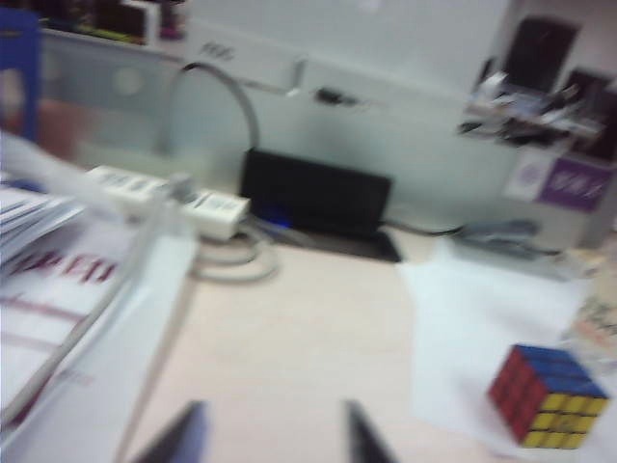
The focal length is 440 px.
Query: Point to the cube.
Result: column 545, row 395
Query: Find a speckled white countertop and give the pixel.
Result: not in frame
Query: Estimate depth: the spot at pixel column 123, row 399. Answer in cm.
Result: 28.8
